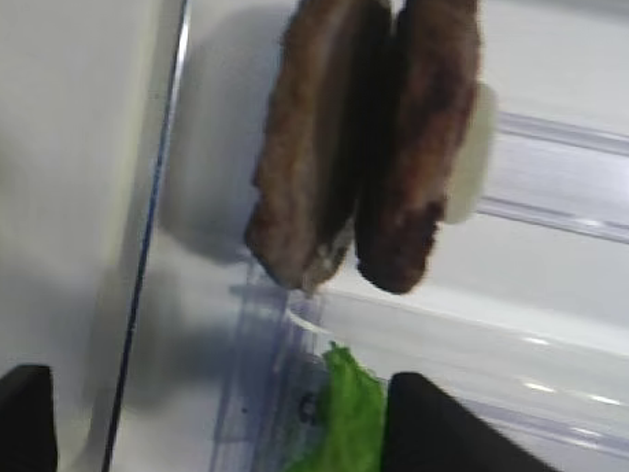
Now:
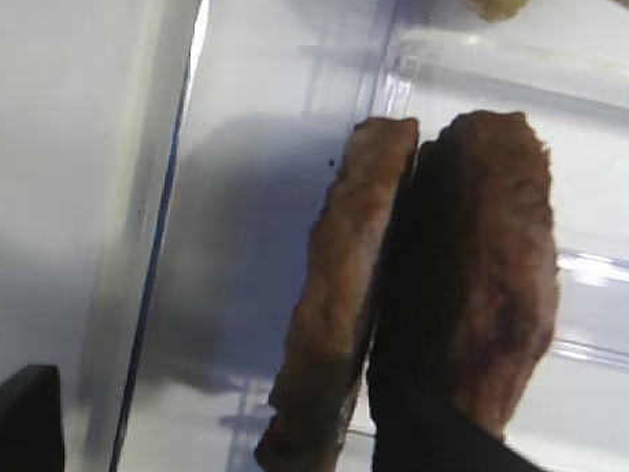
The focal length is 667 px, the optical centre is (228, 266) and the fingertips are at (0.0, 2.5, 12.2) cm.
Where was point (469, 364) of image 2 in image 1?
[410, 128]
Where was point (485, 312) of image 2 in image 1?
[421, 81]
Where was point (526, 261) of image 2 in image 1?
[453, 33]
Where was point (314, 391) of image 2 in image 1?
[287, 164]
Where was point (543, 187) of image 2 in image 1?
out of view
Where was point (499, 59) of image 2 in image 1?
out of view
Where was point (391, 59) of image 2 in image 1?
out of view
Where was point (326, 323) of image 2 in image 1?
[294, 101]
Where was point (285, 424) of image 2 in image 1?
[264, 202]
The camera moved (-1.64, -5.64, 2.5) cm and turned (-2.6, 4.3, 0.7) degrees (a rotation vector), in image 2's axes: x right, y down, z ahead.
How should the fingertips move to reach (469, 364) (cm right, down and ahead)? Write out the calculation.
Match in image 1: (410, 128)
Lens distortion: small
Without the rotation = (410, 128) rotated by (2.6, -4.3, -0.7) degrees = (357, 97)
Disparity in y = 97 - 364 = -267 px
Pixels from centre = 97 - 266 = -169 px
Depth = (focal length · move down - pixels from centre · move ahead) / disparity = (667 · (-5.64) - (-169) · 2.5) / (-267) = (-3761.88 - (-422.5)) / (-267) = -3339.38 / (-267) = 12.5 cm
Right of the camera = (x - centre x) · depth / focal length = (469 - 228) · 12.5 / 667 = 4.5 cm
Down from the camera = (y - centre y) · depth / focal length = (364 - 266) · 12.5 / 667 = 1.8 cm
Offset = (right, down, depth) - fingertips = (4.5, 1.8, 12.5) - (0.0, 2.5, 12.2) = (4.5, -0.7, 0.3) cm
Between the fingers? maybe
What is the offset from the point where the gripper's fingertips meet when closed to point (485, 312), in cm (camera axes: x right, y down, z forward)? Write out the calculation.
Match in image 1: (421, 81)
Lens distortion: small
Without the rotation = (421, 81) rotated by (2.6, -4.3, -0.7) degrees = (368, 50)
Disparity in y = 50 - 312 = -262 px
Pixels from centre = 50 - 266 = -216 px
Depth = (focal length · move down - pixels from centre · move ahead) / disparity = (667 · (-5.64) - (-216) · 2.5) / (-262) = (-3761.88 - (-540)) / (-262) = -3221.88 / (-262) = 12.3 cm
Right of the camera = (x - centre x) · depth / focal length = (485 - 228) · 12.3 / 667 = 4.7 cm
Down from the camera = (y - centre y) · depth / focal length = (312 - 266) · 12.3 / 667 = 0.8 cm
Offset = (right, down, depth) - fingertips = (4.7, 0.8, 12.3) - (0.0, 2.5, 12.2) = (4.7, -1.7, 0.1) cm
Between the fingers? maybe
